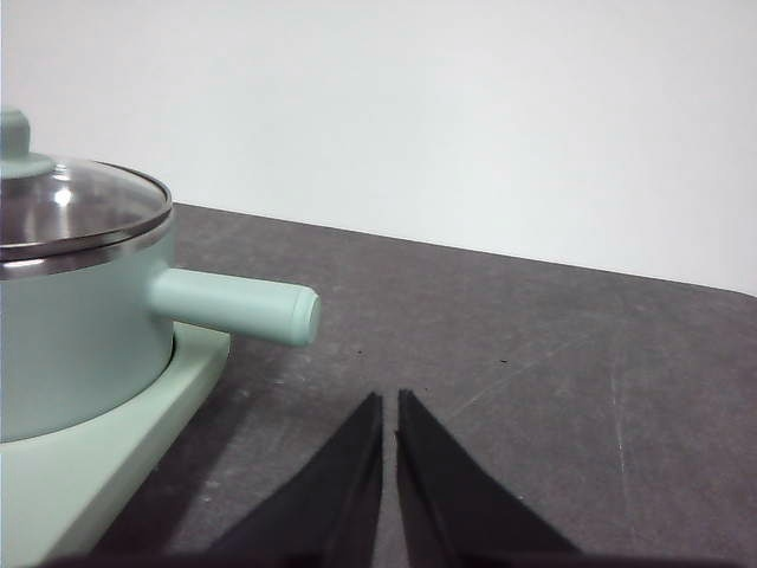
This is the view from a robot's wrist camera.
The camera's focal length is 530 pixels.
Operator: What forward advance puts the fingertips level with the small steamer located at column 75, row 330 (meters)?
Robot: Something like 0.109 meters.
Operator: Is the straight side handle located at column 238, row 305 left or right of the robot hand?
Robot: Left, judging by the image.
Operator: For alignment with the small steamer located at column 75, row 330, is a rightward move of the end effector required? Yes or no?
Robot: no
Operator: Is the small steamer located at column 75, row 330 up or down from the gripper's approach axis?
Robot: In gripper coordinates, pointing straight at the small steamer located at column 75, row 330 requires the gripper to move down.
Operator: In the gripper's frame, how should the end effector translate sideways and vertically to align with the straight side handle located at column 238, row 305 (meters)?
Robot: Move the gripper 0.074 meters left and 0.033 meters down.
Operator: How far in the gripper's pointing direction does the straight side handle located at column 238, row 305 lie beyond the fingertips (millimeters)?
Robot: 136 millimeters in the pointing direction.
